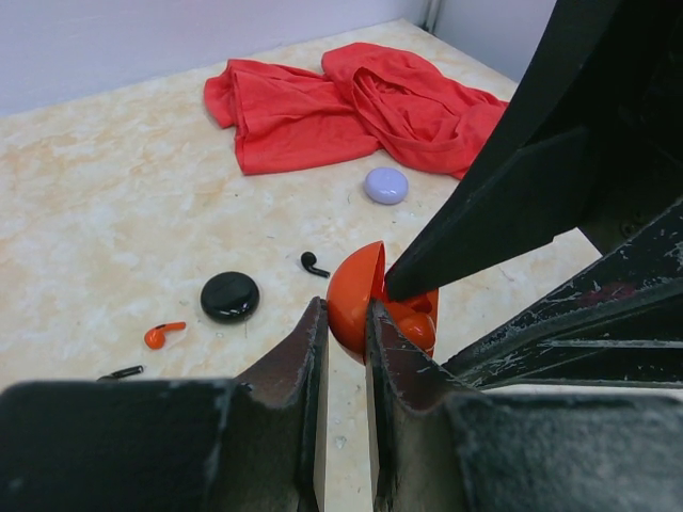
Width across the black puck, please. (in centimeters) It measures about 4.7cm.
Is it the black earbud at pixel (310, 260) or the red cloth at pixel (380, 96) that's closer to the camera? Should be the black earbud.
